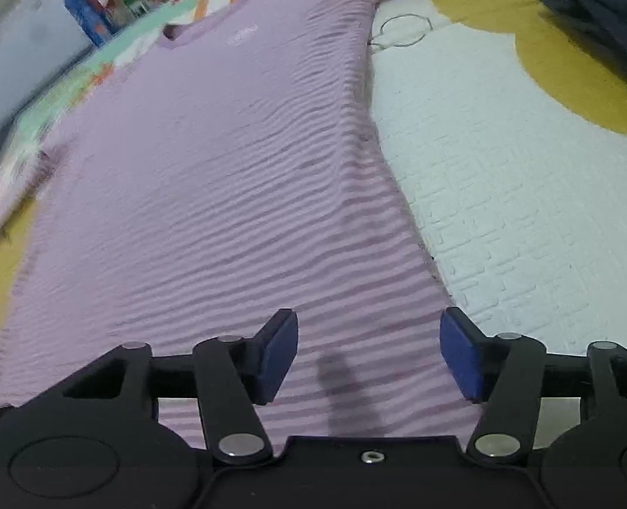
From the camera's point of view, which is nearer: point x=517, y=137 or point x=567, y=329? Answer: point x=567, y=329
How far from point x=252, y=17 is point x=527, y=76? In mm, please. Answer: 340
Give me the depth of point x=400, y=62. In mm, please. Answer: 282
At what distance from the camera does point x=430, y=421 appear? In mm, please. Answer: 159
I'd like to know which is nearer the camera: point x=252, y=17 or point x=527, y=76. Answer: point x=527, y=76
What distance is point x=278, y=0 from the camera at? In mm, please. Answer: 440
